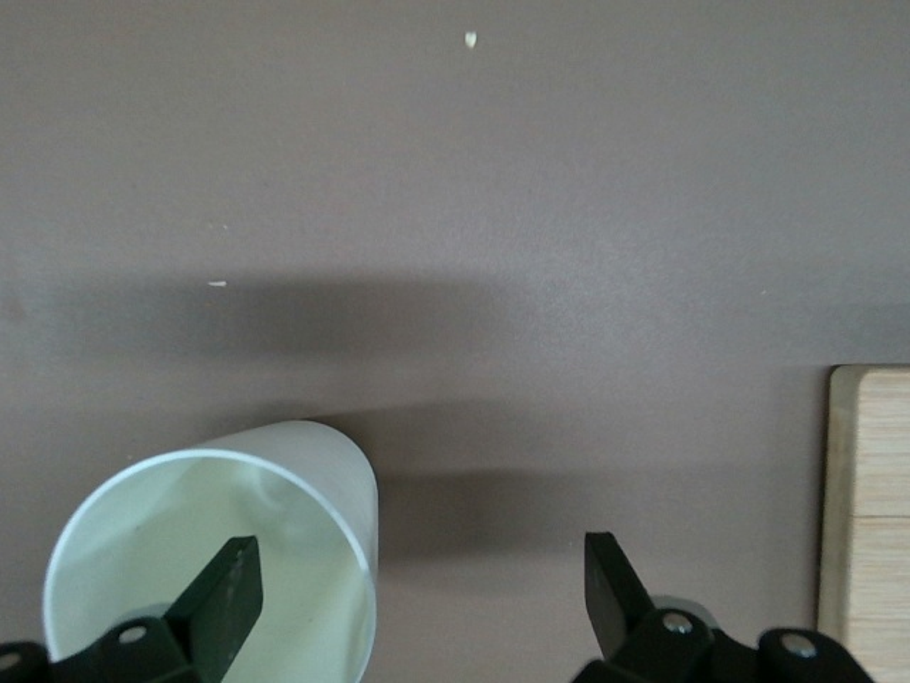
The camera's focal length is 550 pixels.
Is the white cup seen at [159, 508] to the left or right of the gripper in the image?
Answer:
left
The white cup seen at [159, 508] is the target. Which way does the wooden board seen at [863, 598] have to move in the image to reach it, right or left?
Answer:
left
